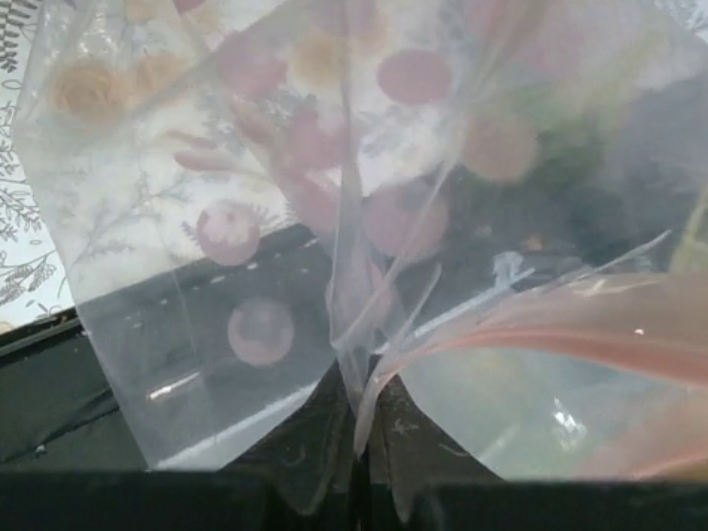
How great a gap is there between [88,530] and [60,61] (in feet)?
1.13

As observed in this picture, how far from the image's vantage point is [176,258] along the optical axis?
1.127ft

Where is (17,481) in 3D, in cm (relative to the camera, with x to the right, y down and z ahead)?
(-1.8, 1.1, 3.4)

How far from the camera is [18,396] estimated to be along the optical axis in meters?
0.38

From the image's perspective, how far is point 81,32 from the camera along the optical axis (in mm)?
328

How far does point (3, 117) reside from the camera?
0.33m

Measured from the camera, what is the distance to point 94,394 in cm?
40.9

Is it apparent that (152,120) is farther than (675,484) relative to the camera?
Yes

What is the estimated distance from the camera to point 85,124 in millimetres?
334

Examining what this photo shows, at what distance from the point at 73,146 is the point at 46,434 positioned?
0.18m

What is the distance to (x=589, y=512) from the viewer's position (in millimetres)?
32

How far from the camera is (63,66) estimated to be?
328 millimetres

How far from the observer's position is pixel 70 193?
345mm

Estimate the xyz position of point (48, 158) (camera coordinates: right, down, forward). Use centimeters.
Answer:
(-15.9, -5.5, 33.9)

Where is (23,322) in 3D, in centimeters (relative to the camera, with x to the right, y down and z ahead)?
(-18.9, 3.3, 37.0)

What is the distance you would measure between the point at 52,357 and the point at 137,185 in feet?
0.41

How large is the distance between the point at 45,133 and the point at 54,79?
0.03 metres

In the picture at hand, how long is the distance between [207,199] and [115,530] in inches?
12.39

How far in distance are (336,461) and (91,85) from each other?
12.01 inches
